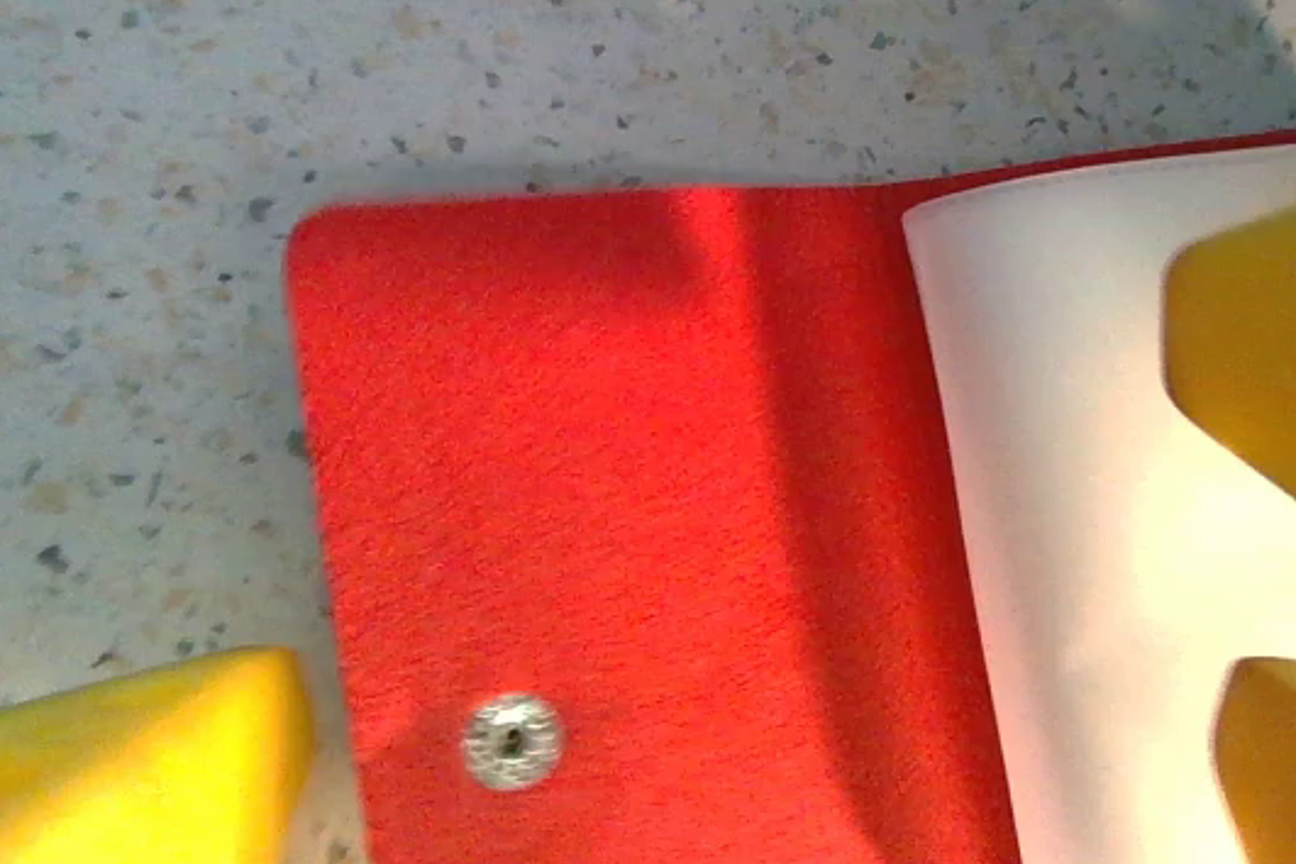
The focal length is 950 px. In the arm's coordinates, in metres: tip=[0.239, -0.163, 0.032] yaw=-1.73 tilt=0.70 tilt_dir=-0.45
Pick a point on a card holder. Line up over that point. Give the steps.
Card holder: pixel (599, 508)
Going straight down, the gripper lands at: (726, 681)
Offset right in the image ≈ -0.015 m
Offset up in the image ≈ 0.020 m
Image right, in the arm's axes = (cos(yaw), sin(yaw)) = (cos(-1.73), sin(-1.73)) = (-0.159, -0.987)
Image up, in the arm's axes = (-sin(yaw), cos(yaw)) = (0.987, -0.159)
Move = offset right · image right + offset up · image up = -0.015 · (-0.159, -0.987) + 0.020 · (0.987, -0.159) = (0.022, 0.012) m
Goal = tip + move = (0.239, -0.163) + (0.022, 0.012) = (0.261, -0.151) m
Distance to move = √(0.022² + 0.012²) = 0.025 m
Already lined up (within 0.02 m)? 0.025 ≥ 0.02, so no
